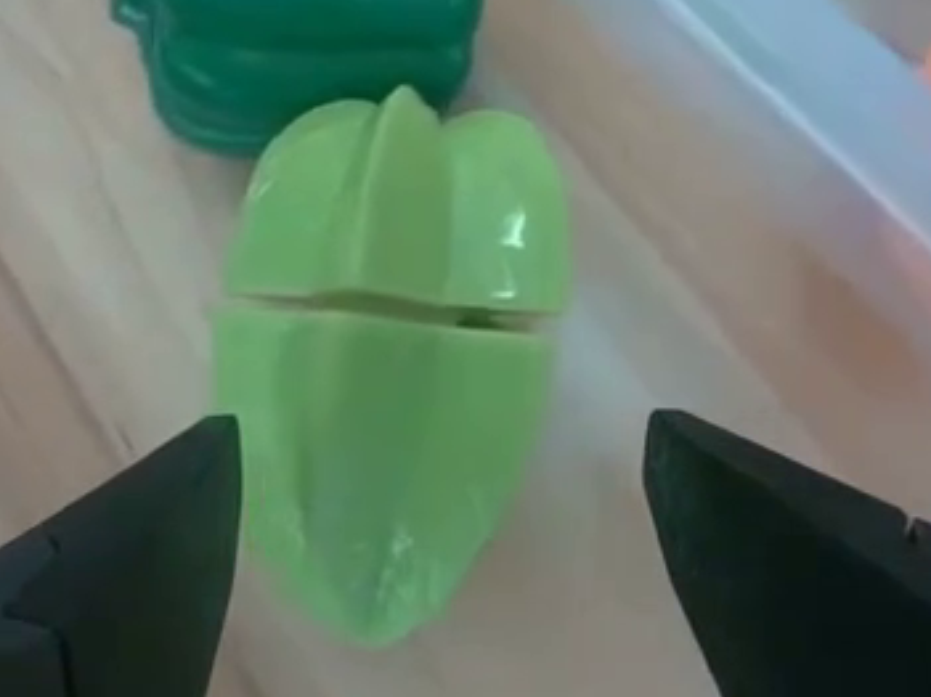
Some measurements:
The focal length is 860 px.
Aligning the fingers with the dark green pepper at (298, 1), as seen in the wrist camera, takes a vertical move of 5.2 cm up.
Relative to the jaws, the side-to-side position of the dark green pepper at (298, 1) is 2.0 cm to the left.
The dark green pepper at (298, 1) has a depth from the camera of 12.1 cm.
